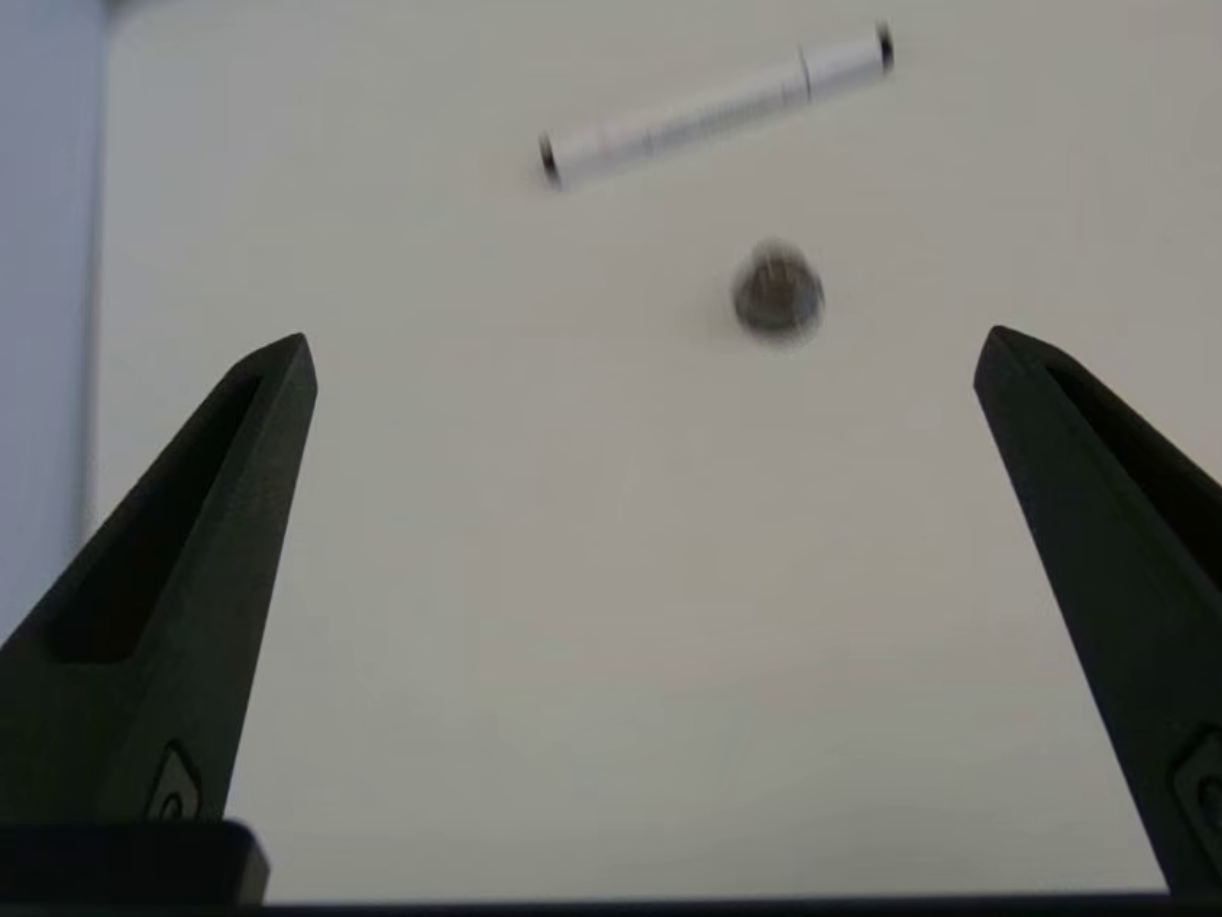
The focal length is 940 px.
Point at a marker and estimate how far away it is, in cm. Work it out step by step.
Position in the image: (833, 67)
Edge pixels: (543, 164), (892, 45)
Size in pixels = √((892 - 543)² + (164 - 45)²) = 369 px
Actual size ≈ 16.2 cm
Depth = focal length × actual size / size in pixels = 940 × 16.2 / 369 = 41.3 cm
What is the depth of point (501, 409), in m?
0.404
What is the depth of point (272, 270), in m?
0.453
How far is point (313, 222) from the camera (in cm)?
45.5
